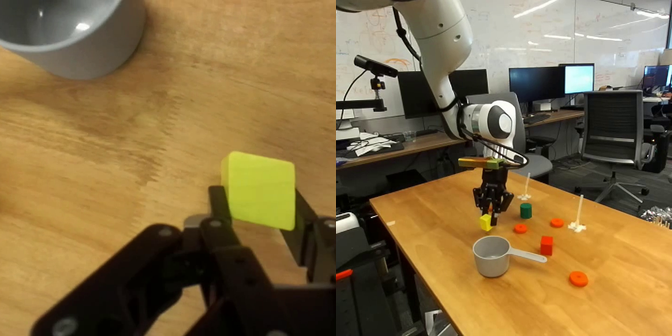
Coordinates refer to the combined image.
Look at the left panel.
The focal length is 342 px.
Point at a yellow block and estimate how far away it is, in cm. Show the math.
Position in the image: (262, 191)
Endpoints: (252, 223), (265, 157)
Size in the image = sqrt((265 - 252)**2 + (223 - 157)**2) = 67 px
True size ~ 2.9 cm
Depth = focal length * true size / size in the image = 342 * 2.9 / 67 = 14.8 cm
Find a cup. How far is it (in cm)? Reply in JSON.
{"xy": [91, 58], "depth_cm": 17.3}
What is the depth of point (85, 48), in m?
0.159
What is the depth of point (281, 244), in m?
0.193
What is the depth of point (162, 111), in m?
0.204
